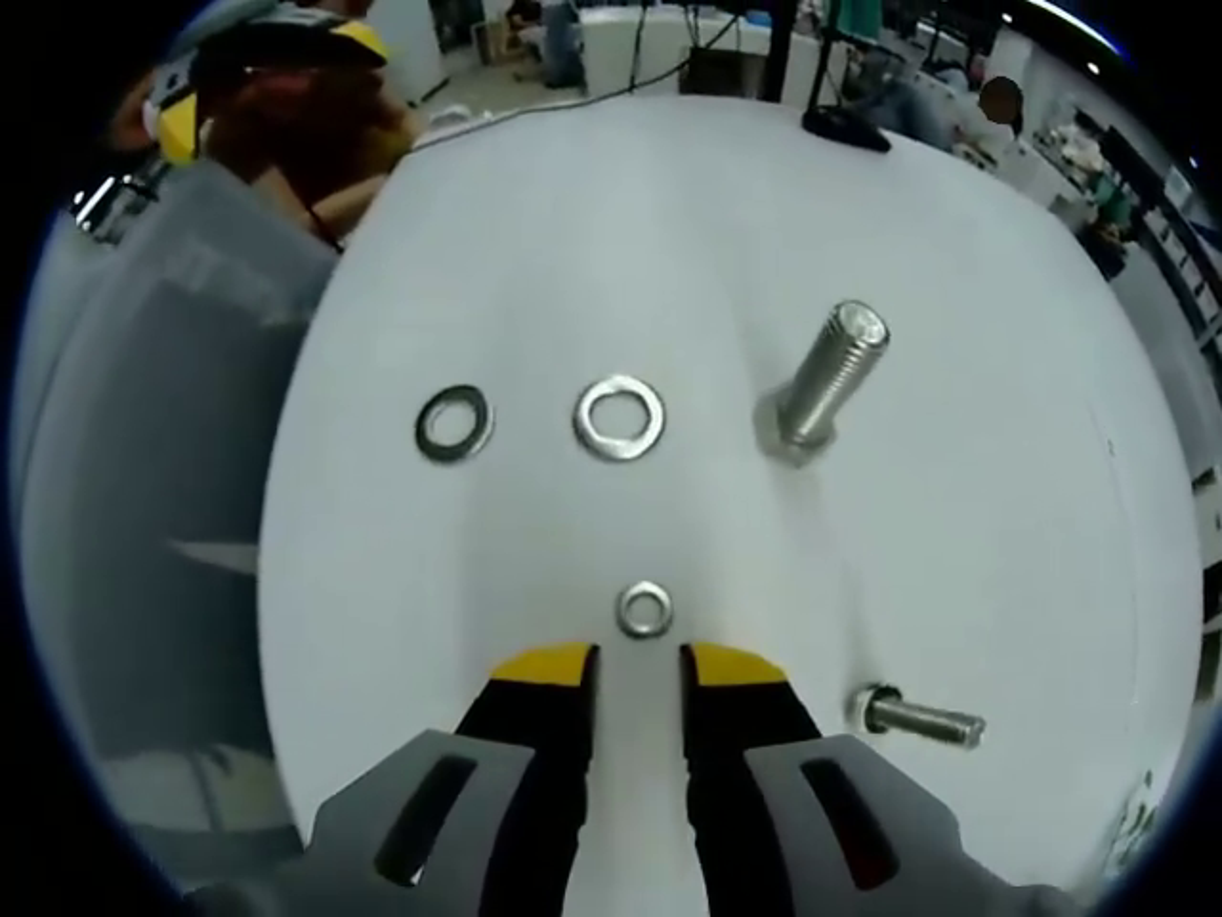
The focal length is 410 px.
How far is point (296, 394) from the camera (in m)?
0.17
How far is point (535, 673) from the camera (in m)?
0.08
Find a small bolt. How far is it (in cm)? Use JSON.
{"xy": [919, 721], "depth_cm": 7.9}
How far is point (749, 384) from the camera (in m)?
0.16
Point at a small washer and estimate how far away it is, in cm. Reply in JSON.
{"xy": [642, 610], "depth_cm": 12.6}
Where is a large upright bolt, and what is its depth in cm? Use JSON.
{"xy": [831, 381], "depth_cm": 10.4}
